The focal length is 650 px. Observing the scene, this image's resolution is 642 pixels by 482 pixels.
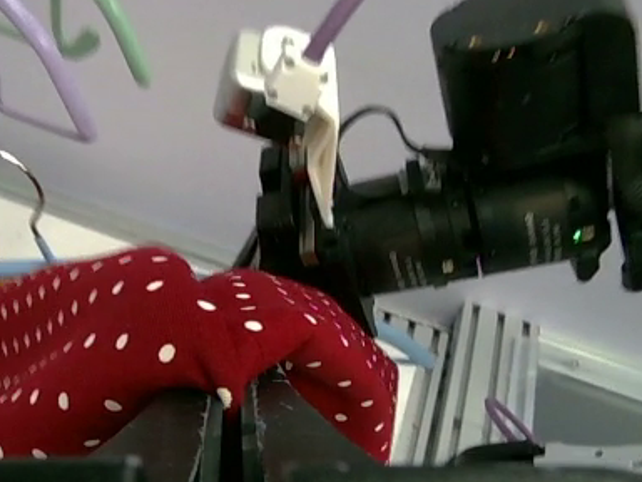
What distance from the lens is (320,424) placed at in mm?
91

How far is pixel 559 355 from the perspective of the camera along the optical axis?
764 millimetres

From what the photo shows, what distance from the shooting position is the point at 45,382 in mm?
115

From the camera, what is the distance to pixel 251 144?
73.9cm

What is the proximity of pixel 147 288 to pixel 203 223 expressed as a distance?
2.408 ft

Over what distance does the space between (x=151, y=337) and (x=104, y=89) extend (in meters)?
0.708

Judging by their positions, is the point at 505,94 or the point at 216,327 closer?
the point at 216,327

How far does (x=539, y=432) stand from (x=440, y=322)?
0.554ft

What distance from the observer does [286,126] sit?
0.255 meters

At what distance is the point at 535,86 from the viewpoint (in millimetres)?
250

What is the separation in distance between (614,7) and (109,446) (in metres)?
0.231

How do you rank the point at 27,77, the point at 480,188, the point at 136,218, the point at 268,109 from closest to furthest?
the point at 268,109 < the point at 480,188 < the point at 27,77 < the point at 136,218

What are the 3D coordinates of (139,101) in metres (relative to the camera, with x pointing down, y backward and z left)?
(-0.162, -0.744, 0.211)

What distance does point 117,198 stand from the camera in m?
0.850

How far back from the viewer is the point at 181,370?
0.102 meters

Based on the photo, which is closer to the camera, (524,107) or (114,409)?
(114,409)

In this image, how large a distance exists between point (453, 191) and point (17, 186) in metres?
0.722

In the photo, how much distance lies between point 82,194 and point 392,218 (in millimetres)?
668

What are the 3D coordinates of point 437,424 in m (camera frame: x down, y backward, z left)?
(0.188, -0.679, -0.117)

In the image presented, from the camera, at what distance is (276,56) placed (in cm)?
25.1

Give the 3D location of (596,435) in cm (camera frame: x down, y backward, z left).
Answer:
(20.3, -70.2, -28.3)

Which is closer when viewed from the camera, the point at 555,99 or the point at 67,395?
the point at 67,395

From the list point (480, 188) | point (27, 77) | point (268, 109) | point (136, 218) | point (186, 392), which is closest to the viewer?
point (186, 392)
